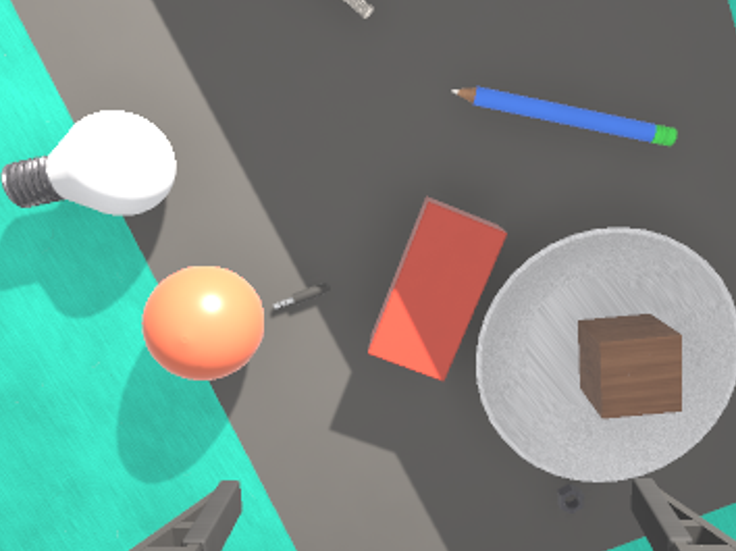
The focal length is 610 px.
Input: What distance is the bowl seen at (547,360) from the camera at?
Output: roughly 38.6 centimetres
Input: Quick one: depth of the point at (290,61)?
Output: roughly 36.4 centimetres
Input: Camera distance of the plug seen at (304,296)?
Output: roughly 38.5 centimetres
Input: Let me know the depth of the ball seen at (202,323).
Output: roughly 33.2 centimetres
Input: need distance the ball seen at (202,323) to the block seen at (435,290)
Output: roughly 12.7 centimetres
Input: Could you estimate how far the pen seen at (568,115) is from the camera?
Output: roughly 34.9 centimetres
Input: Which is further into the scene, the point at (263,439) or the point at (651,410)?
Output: the point at (263,439)
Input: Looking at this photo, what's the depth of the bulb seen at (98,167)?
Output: roughly 32.7 centimetres
